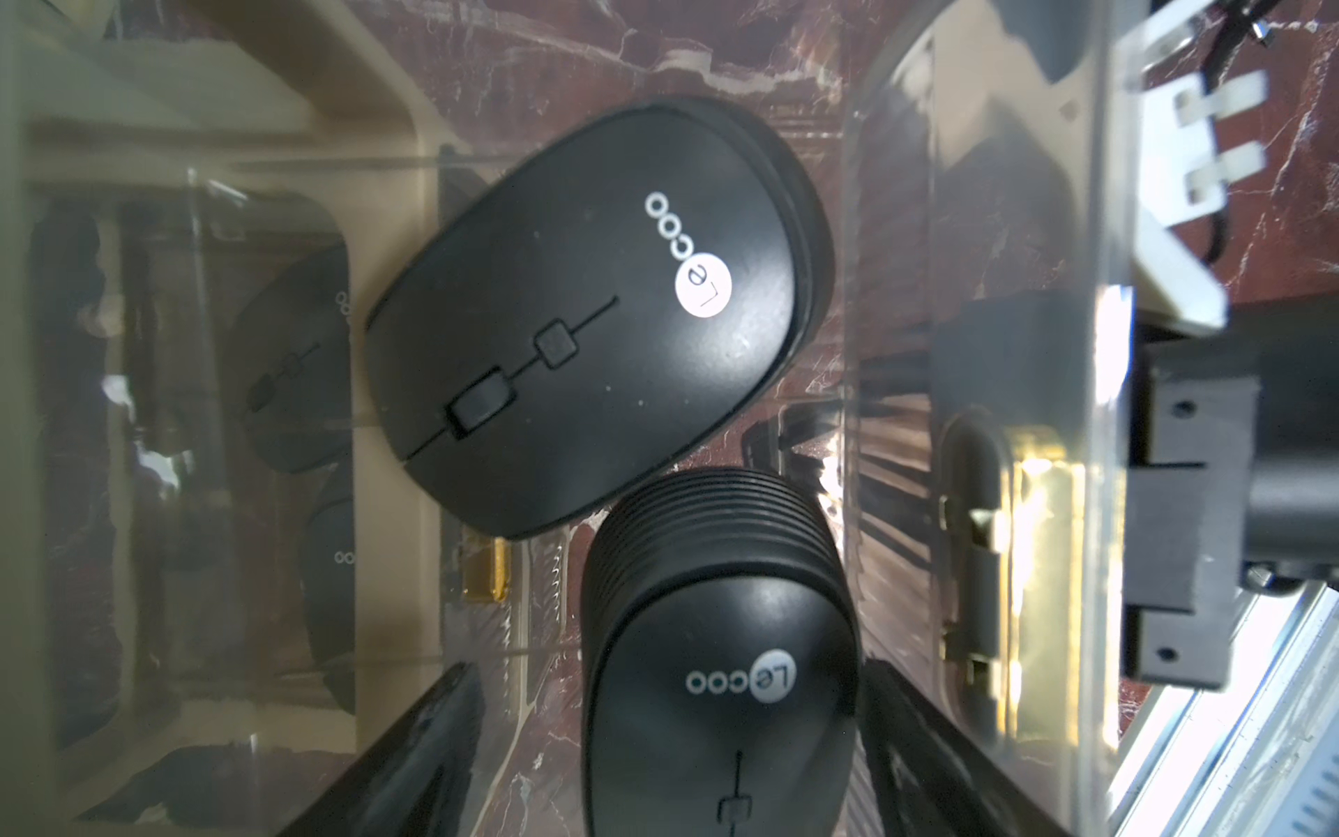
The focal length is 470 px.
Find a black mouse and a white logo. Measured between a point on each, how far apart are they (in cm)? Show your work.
Black mouse: pixel (611, 303), depth ≈ 8.1 cm
White logo: pixel (769, 681), depth ≈ 8.5 cm
Gap in the image plane ≈ 6.9 cm
Depth gap = 8.5 - 8.1 = 0.4 cm
Distance = √(gap in the image plane² + depth gap²) = √(6.9² + 0.4²) = 6.9 cm
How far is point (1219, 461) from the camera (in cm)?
8.0
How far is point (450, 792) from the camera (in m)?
0.083
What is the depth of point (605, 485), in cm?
8.8
